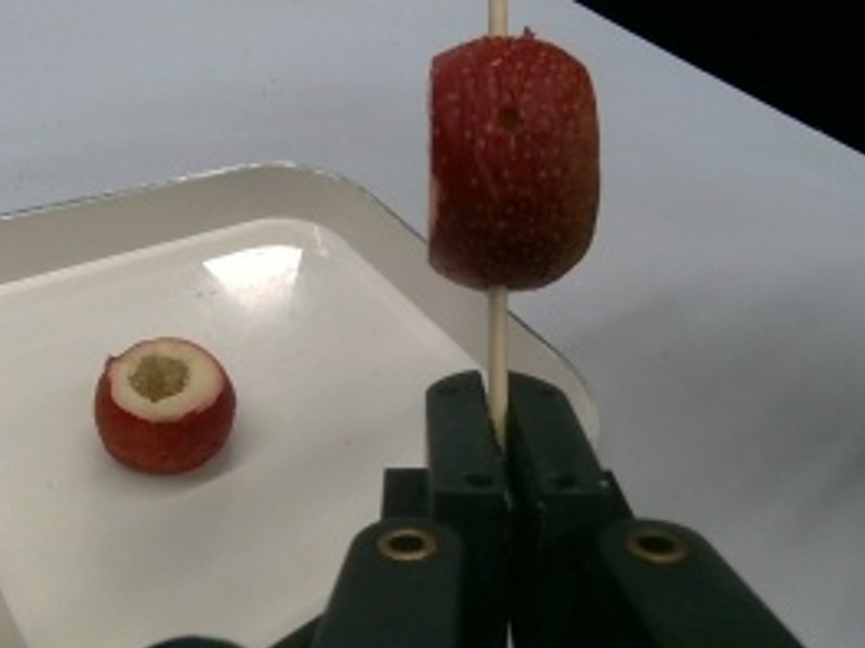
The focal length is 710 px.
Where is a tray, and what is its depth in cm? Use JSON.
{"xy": [96, 561], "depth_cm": 14.9}
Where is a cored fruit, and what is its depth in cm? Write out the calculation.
Location: (168, 400)
Endpoints: (96, 405), (234, 405)
Span in pixels = 234 - 96 = 138 px
Actual span ~ 2.9 cm
Distance from the camera = focal length * actual span / span in pixels = 710 * 2.9 / 138 = 14.9 cm
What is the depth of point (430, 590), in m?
0.064
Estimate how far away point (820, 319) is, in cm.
27.2
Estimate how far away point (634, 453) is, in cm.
20.3
